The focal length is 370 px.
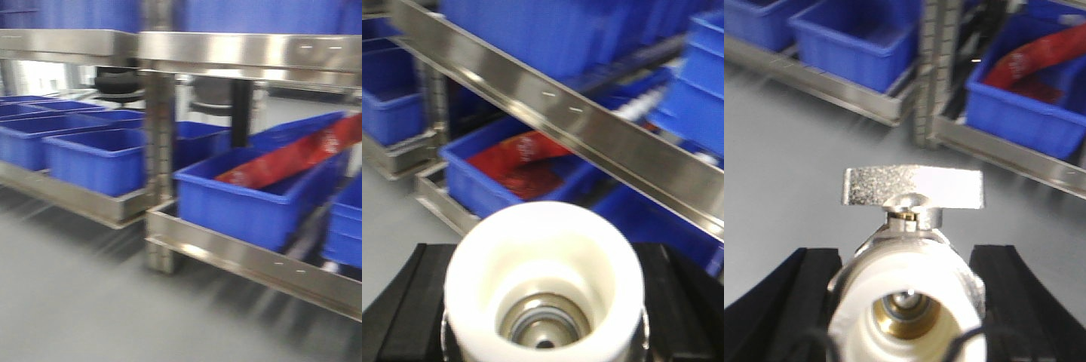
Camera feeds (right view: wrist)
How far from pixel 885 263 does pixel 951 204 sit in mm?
33

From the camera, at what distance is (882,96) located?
4.420 feet

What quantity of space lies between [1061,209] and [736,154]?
1238mm

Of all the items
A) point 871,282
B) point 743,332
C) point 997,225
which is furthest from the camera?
point 997,225

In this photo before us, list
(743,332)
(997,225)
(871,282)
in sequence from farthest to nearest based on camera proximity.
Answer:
(997,225) > (871,282) > (743,332)

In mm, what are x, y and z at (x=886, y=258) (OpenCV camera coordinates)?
(-5, 22, 109)

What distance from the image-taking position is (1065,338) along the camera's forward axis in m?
0.085

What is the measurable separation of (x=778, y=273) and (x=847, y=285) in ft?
0.069

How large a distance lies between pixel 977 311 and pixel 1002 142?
1.180 meters

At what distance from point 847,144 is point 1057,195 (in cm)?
83.8

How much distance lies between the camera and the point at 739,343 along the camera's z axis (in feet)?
0.251

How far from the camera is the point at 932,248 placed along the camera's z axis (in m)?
0.115

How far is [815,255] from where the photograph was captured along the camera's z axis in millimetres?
120

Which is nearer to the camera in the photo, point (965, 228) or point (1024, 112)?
point (1024, 112)

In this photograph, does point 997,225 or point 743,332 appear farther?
point 997,225

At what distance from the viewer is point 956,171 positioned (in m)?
0.129

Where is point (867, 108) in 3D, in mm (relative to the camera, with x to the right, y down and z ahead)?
(-143, -280, 1420)

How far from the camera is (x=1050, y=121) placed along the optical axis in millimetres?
1065

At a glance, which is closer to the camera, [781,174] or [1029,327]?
[1029,327]

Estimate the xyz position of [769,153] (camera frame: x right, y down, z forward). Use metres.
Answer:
(-0.536, -0.109, 1.464)

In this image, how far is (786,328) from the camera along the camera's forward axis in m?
0.094

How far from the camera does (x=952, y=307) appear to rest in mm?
100

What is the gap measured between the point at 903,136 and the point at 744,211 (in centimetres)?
65.3
